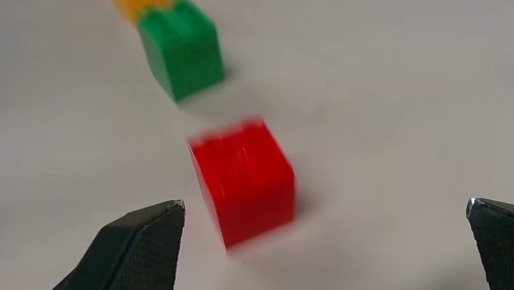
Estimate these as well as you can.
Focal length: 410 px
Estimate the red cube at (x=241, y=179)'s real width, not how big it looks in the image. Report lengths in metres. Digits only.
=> 0.033
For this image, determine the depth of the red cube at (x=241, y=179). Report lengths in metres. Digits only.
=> 0.151
